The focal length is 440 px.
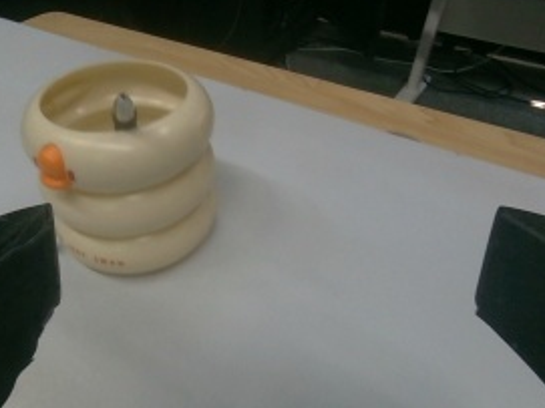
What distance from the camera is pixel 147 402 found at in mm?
205

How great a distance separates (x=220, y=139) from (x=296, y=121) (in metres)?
0.07

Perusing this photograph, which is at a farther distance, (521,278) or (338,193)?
(338,193)

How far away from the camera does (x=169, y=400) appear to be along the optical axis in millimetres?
207

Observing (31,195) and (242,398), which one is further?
(31,195)

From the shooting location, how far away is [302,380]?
22.1 cm

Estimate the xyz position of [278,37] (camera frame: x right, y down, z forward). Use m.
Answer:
(0.021, -0.696, 1.826)

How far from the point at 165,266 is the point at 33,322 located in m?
0.19

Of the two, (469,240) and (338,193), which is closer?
(469,240)

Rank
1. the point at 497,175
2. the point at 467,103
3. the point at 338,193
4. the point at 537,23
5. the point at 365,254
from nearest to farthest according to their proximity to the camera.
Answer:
the point at 365,254, the point at 338,193, the point at 497,175, the point at 537,23, the point at 467,103

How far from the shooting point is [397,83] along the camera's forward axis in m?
1.81

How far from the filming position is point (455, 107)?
5.510 feet

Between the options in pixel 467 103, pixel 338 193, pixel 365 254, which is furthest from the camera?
pixel 467 103

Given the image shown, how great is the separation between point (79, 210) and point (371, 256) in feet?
0.58

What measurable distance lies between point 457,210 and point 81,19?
0.56 meters

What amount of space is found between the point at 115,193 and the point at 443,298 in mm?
194

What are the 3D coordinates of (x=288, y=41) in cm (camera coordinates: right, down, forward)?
(6.5, -70.8, 190.7)

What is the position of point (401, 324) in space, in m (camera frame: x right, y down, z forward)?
(0.070, 0.066, 0.250)

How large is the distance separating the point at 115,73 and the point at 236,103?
16.9cm

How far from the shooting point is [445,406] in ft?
0.72

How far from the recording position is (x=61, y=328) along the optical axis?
227mm

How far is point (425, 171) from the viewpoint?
0.35 metres

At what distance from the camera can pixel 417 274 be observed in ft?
0.91
